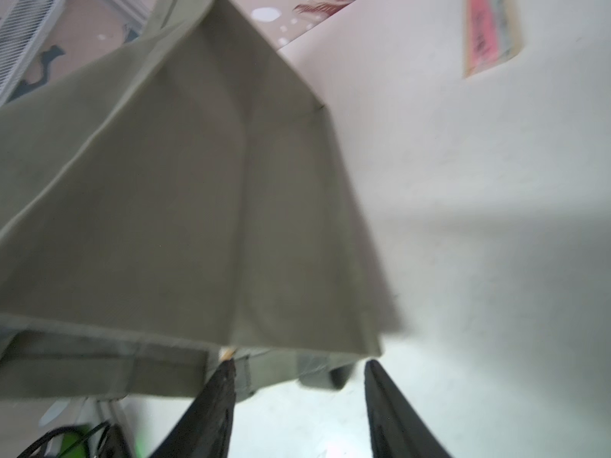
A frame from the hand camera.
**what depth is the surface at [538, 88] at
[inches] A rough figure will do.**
Close to 8 in.

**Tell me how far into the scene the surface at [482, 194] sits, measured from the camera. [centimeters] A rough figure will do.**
Roughly 20 cm from the viewpoint.

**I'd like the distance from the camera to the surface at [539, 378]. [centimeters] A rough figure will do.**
Roughly 15 cm from the viewpoint.

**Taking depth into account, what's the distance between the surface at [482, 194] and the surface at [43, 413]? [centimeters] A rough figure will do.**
About 86 cm.

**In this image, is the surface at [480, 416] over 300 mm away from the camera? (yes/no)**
No

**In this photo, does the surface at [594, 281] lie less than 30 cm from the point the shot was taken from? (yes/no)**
Yes

